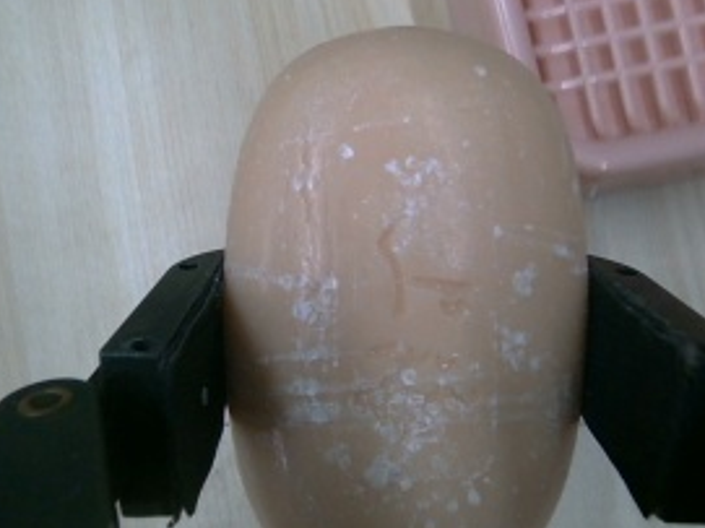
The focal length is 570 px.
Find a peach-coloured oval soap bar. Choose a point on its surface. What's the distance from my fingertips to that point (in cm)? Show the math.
Where the fingertips would meet: at (387, 279), depth ~ 11.2 cm
Peach-coloured oval soap bar: at (407, 256), depth ~ 7.2 cm
Forward = object depth - fingertip depth = 7.2 - 11.2 = -4.0 cm
Right of the fingertips ~ -0.1 cm
Down from the fingertips ~ -0.5 cm
Distance = sqrt(forward**2 + right**2 + down**2) = sqrt((-4.0)**2 + (-0.1)**2 + (-0.5)**2) = 4.0 cm
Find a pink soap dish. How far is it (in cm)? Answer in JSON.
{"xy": [701, 40], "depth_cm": 14.3}
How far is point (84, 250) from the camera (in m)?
0.161
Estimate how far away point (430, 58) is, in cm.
7.7
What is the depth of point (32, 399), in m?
0.065
